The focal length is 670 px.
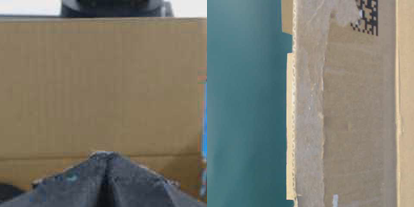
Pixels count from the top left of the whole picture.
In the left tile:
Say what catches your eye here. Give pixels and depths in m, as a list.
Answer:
- box [60,88]: 0.448 m

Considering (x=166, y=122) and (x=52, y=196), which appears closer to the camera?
(x=52, y=196)

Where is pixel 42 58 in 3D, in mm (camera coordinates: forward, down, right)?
(438, -29, -40)

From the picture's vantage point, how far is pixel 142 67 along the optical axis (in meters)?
0.44

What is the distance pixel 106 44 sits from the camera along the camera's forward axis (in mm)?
435

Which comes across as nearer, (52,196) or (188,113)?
(52,196)

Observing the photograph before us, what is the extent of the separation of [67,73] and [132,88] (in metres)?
0.04

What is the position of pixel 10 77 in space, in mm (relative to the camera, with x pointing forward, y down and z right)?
(443, -17, -61)

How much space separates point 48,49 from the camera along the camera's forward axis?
436 millimetres

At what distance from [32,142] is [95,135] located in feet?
0.14

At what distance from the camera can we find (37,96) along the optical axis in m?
0.45

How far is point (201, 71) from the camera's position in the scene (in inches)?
17.62

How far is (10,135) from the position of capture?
46.2 centimetres

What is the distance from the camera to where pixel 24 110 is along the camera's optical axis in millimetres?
454

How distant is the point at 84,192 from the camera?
117mm

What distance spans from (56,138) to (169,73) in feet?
0.30

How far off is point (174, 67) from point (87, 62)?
0.06m
